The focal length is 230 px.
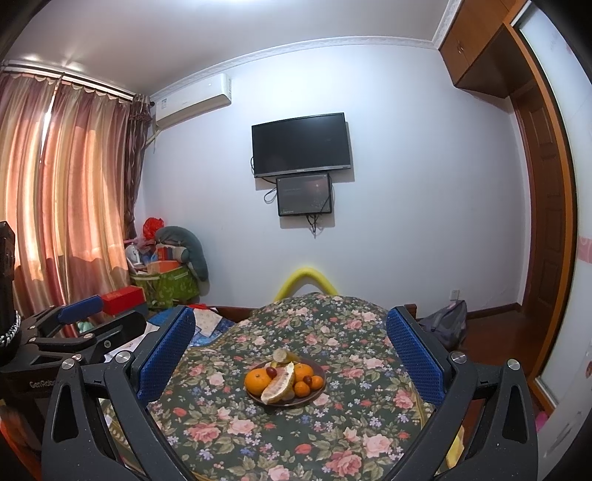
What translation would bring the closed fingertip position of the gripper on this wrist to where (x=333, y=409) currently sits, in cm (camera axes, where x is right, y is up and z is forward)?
(9.0, -30.3, 25.2)

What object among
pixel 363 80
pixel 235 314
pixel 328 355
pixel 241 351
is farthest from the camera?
pixel 363 80

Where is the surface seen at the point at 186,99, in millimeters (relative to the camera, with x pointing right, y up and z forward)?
(-960, 1360, 1663)

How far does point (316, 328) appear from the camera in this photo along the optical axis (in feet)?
2.516

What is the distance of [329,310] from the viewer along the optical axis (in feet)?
2.829

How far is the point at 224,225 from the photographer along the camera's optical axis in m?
1.882

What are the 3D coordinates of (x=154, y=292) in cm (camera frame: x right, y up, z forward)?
(-109.8, -38.1, 160.5)

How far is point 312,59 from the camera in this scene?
58.74 inches

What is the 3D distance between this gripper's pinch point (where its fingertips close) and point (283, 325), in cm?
73.6

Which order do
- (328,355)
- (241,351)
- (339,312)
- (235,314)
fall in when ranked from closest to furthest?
1. (328,355)
2. (241,351)
3. (339,312)
4. (235,314)

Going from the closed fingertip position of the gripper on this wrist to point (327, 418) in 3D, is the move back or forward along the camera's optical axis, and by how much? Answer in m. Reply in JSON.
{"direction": "forward", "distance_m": 0.226}

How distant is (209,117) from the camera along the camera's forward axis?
178.7 cm

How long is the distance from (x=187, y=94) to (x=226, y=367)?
7.270ft

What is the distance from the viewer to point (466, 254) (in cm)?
144.9

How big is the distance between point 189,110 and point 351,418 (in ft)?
7.759

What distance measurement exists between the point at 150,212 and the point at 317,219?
1.705m

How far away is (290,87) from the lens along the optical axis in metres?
1.581

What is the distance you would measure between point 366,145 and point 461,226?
0.989 metres

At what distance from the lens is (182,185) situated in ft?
6.350

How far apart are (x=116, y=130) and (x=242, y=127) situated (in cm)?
134.0

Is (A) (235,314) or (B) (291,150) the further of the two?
(B) (291,150)

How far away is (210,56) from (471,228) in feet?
8.968

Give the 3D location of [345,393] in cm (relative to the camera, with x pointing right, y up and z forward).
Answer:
(12.6, -33.4, 42.7)

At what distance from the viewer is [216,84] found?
157.2cm

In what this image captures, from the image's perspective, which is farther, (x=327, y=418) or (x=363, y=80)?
(x=363, y=80)

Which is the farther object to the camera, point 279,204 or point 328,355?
point 279,204

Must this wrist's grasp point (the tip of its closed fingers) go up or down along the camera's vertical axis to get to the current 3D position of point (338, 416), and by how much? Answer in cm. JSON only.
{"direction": "down", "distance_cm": 30.7}
